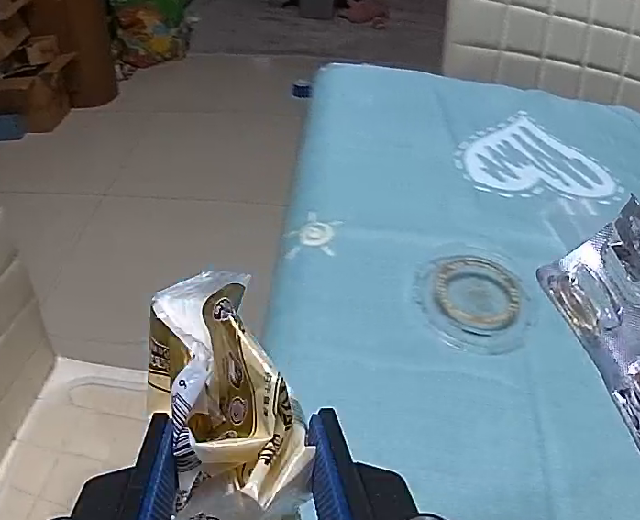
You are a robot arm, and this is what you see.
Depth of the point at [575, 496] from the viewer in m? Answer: 0.25
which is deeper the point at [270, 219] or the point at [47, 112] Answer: point at [47, 112]
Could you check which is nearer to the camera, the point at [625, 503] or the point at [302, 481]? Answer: point at [302, 481]
